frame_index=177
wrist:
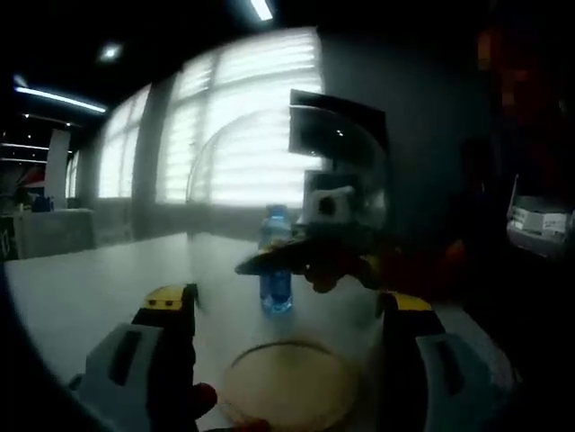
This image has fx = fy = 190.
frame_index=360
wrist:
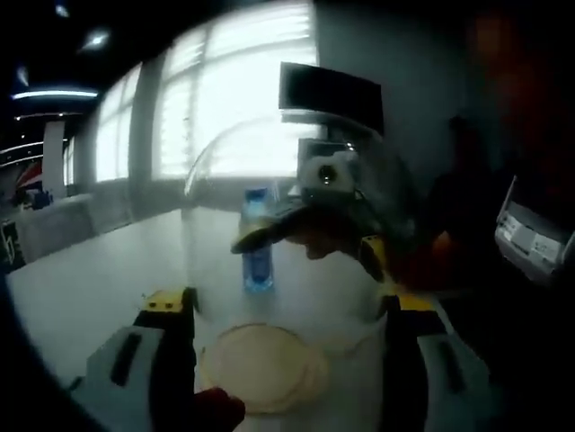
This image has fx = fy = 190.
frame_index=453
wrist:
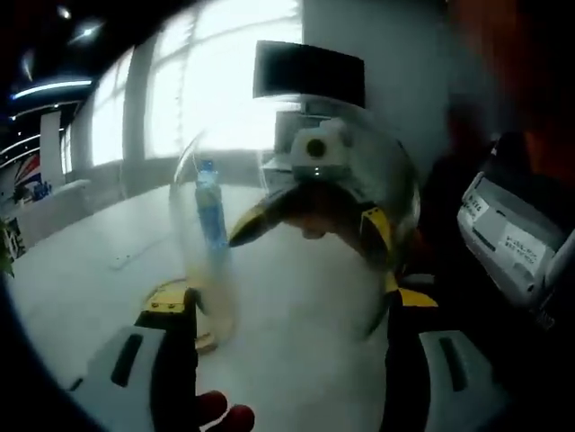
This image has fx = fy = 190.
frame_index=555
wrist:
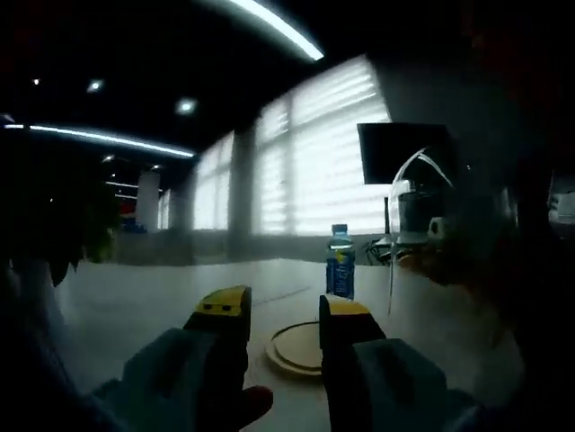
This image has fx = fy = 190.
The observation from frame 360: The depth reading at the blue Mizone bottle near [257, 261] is 0.36 metres.
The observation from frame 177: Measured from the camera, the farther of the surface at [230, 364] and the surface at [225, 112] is the surface at [225, 112].
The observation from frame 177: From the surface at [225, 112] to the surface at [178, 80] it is 1.14 metres.
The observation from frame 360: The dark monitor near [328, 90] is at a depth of 0.83 metres.
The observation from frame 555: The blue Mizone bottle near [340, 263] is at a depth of 0.42 metres.
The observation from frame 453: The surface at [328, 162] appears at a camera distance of 0.22 metres.
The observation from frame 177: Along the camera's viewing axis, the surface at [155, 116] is 1.77 metres out.
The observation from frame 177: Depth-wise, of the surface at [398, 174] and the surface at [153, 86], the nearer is the surface at [398, 174].
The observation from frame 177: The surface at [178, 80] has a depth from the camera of 1.70 metres.
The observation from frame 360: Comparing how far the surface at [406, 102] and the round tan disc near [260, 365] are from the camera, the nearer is the round tan disc near [260, 365].
